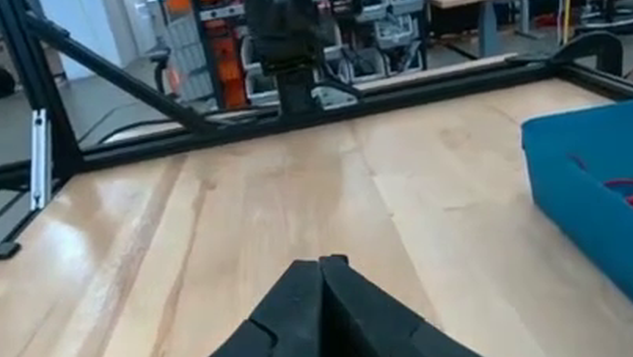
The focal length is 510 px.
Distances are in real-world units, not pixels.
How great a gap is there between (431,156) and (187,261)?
0.959 feet

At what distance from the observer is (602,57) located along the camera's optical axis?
745mm

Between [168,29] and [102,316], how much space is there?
234.5 cm

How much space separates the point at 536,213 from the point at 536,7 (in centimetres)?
357.5

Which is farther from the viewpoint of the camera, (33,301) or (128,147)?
(128,147)

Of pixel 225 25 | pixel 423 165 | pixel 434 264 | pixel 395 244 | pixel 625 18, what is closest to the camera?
pixel 434 264

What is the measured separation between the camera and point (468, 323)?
0.337 m

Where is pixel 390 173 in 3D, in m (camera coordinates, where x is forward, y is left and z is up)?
(0.557, -0.077, 0.005)

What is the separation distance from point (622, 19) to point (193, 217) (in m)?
3.941

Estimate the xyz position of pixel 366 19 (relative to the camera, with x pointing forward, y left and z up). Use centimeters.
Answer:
(215.8, -20.2, 65.7)

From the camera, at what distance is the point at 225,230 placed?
1.643ft

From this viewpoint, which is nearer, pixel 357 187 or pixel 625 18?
pixel 357 187

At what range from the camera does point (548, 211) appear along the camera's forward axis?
1.410 ft

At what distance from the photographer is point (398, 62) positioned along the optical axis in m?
2.219

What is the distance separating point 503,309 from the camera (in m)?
0.343

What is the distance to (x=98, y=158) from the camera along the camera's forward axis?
737mm

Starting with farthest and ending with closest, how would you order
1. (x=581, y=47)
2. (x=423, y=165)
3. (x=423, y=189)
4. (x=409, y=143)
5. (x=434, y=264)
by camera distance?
1. (x=581, y=47)
2. (x=409, y=143)
3. (x=423, y=165)
4. (x=423, y=189)
5. (x=434, y=264)

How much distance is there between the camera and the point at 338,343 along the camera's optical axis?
3.27 inches

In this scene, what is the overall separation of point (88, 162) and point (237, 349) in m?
0.752

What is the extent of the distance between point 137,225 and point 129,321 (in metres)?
0.176

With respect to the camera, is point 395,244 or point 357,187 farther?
point 357,187

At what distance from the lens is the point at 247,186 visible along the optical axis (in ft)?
1.935

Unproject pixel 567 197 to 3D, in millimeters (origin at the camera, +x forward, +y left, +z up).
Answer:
(382, -178, -14)
